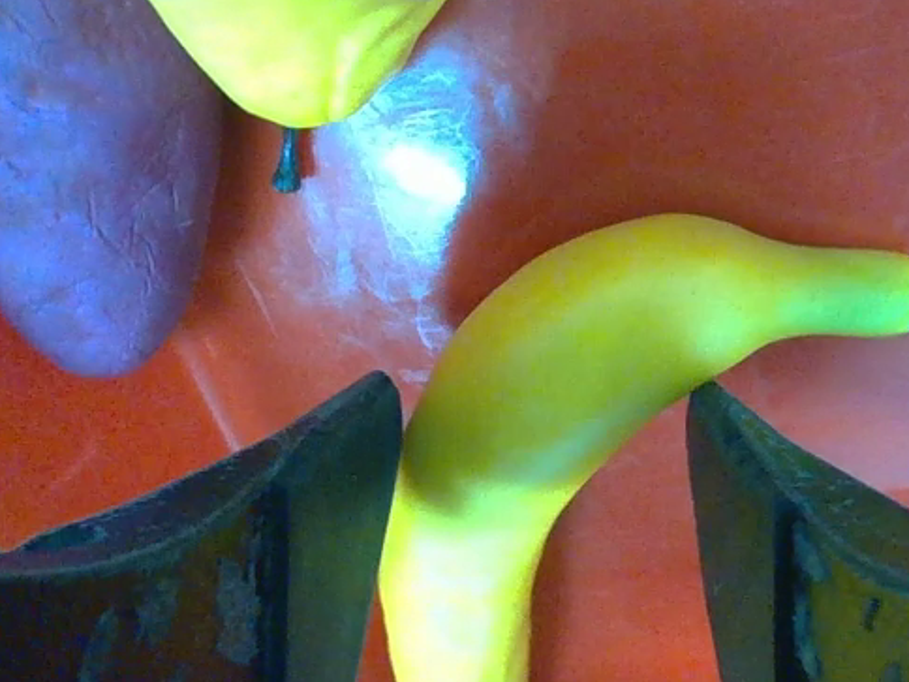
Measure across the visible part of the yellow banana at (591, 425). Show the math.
Actual size ≈ 10.5 cm
Edges: (389, 636), (769, 241)
Size in pixels = √((769 - 389)² + (636 - 241)²) = 548 px
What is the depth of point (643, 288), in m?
0.129
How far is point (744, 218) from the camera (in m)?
0.150
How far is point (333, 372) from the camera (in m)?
0.177
